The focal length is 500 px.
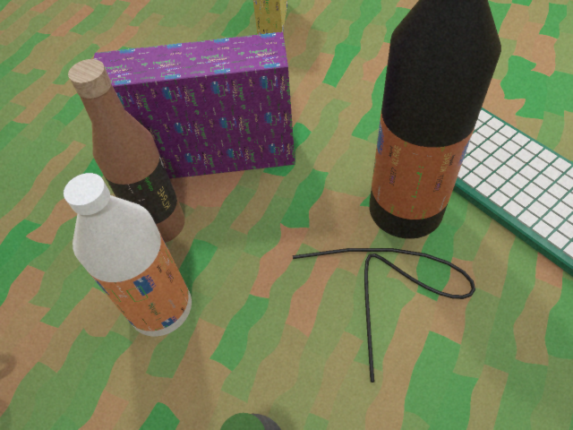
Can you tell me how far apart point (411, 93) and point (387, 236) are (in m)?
0.210

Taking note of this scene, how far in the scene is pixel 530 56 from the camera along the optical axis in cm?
73.6

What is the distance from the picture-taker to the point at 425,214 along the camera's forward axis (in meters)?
0.532

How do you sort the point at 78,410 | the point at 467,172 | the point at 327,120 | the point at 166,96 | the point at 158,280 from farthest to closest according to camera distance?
1. the point at 327,120
2. the point at 467,172
3. the point at 166,96
4. the point at 78,410
5. the point at 158,280

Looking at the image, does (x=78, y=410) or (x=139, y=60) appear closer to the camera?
(x=78, y=410)

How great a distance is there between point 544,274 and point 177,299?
0.391 meters

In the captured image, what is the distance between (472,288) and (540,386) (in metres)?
0.110

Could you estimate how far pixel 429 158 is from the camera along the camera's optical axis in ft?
1.496

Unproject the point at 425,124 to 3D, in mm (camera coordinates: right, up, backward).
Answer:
(119, 78, -423)

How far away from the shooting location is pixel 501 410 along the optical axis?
1.511ft

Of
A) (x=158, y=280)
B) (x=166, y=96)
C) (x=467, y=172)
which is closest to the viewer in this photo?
(x=158, y=280)

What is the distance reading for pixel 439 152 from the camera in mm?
450

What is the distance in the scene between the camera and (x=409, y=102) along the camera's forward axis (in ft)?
1.359

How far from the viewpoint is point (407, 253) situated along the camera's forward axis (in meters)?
0.557

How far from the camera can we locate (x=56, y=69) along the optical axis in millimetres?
788

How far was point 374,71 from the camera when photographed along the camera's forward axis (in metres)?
0.739

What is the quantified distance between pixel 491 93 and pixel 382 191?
0.947 ft

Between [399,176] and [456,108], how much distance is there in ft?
0.329

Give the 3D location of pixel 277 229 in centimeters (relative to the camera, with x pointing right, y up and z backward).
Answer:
(-1.1, -1.8, -59.0)

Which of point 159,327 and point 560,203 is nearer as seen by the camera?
point 159,327

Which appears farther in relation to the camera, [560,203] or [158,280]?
[560,203]

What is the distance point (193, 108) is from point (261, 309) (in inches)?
9.17

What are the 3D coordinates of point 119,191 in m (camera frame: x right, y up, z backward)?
(-0.171, 0.024, -0.506)
